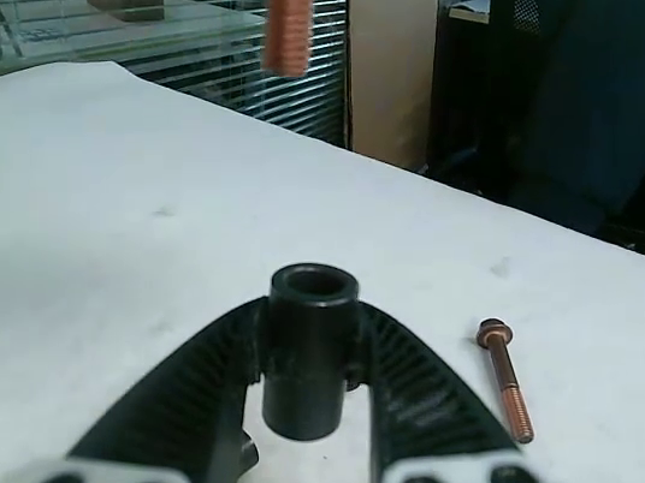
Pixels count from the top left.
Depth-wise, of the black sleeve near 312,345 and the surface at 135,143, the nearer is the black sleeve near 312,345.
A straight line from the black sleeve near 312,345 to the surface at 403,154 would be 151.5 cm long.
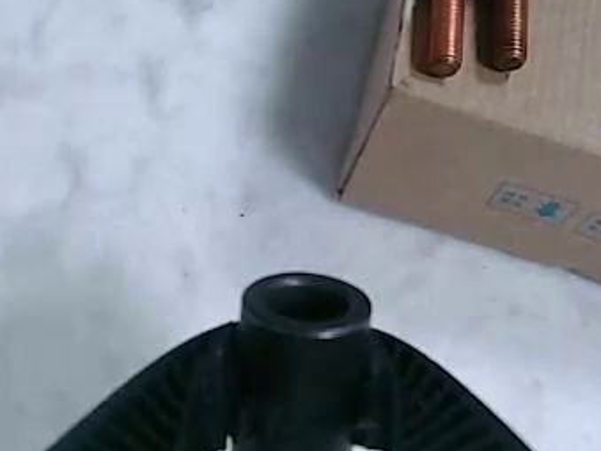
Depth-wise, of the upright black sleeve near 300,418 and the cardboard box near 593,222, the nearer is the upright black sleeve.
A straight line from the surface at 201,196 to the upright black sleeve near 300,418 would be 9.3 cm long.
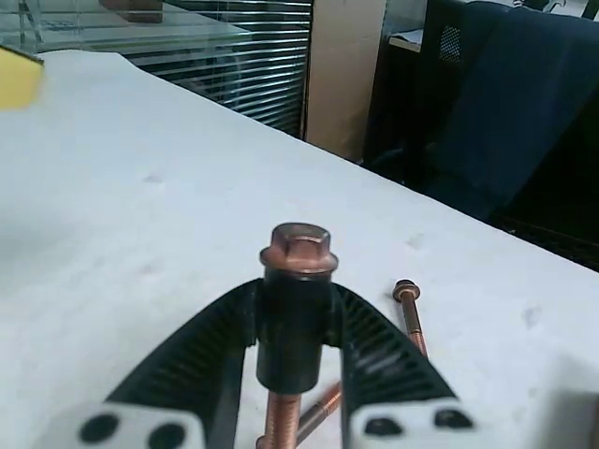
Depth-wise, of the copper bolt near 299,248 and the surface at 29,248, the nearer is the copper bolt near 299,248.
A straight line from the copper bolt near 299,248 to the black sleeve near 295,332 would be 2.6 cm long.
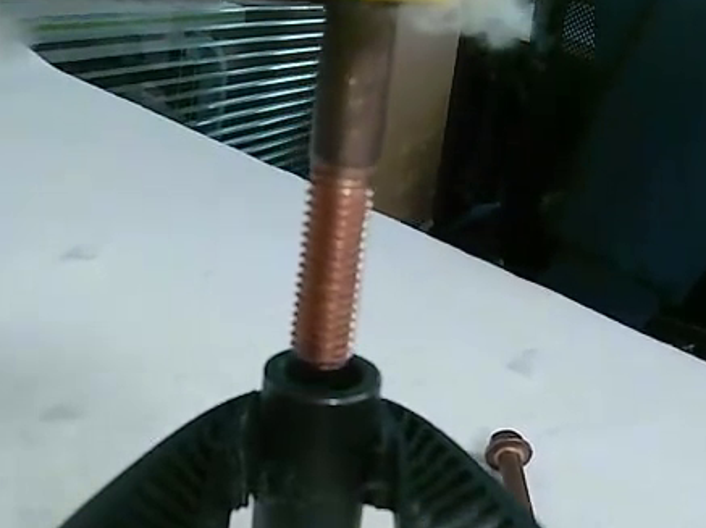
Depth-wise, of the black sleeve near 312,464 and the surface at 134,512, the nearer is the surface at 134,512.
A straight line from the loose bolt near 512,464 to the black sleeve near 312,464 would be 20.8 cm long.
